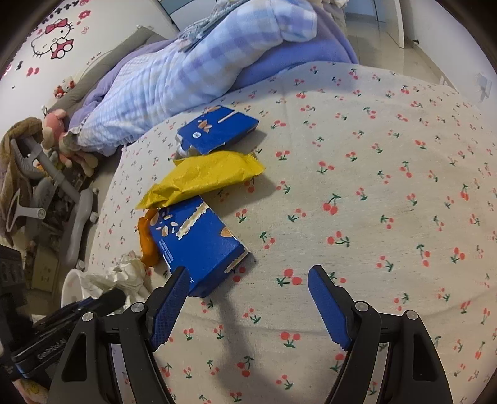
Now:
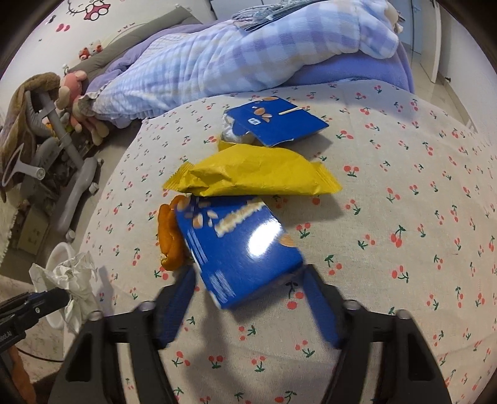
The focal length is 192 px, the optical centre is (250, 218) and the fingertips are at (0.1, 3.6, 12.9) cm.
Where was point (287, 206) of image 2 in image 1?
[228, 198]
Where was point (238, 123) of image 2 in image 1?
[185, 140]
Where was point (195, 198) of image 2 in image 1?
[161, 212]
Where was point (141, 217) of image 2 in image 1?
[129, 231]
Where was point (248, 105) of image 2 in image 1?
[195, 120]
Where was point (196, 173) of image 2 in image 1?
[156, 191]
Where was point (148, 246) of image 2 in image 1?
[137, 253]
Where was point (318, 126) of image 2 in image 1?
[249, 124]
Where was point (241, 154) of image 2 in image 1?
[185, 167]
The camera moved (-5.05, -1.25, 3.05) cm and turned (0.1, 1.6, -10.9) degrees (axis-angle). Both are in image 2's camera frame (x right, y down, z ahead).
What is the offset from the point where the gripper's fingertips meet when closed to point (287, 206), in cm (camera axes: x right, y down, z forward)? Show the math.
In image 1: (228, 198)
Lens distortion: small
Without the rotation = (228, 198) rotated by (-0.1, -1.6, 10.9) degrees = (227, 194)
Shift in x = 227 - 287 = -60 px
Pixels from centre = 227 - 250 = -23 px
Depth = (focal length × move right - pixels from centre × move ahead) / shift = (192 × (-5.05) - (-23) × 3.05) / (-60) = (-969.6 - (-70.15)) / (-60) = -899.45 / (-60) = 15.0 cm
Right of the camera = (x - centre x) × depth / focal length = (287 - 250) × 15.0 / 192 = 2.9 cm
Down from the camera = (y - centre y) × depth / focal length = (206 - 218) × 15.0 / 192 = -0.9 cm
Offset = (right, down, depth) - fingertips = (2.9, -0.9, 15.0) - (0.1, 3.6, 12.9) = (2.8, -4.5, 2.1) cm
Between the fingers? no
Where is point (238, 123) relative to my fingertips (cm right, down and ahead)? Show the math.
In image 1: (185, 140)
Lens distortion: too large to triangulate
Depth ≈ 16.3 cm
Right of the camera ≈ -1.1 cm
Down from the camera ≈ -8.9 cm
Offset = (right, down, depth) - fingertips = (-1.1, -8.9, 16.3) - (0.1, 3.6, 12.9) = (-1.2, -12.5, 3.4) cm
Between the fingers? no
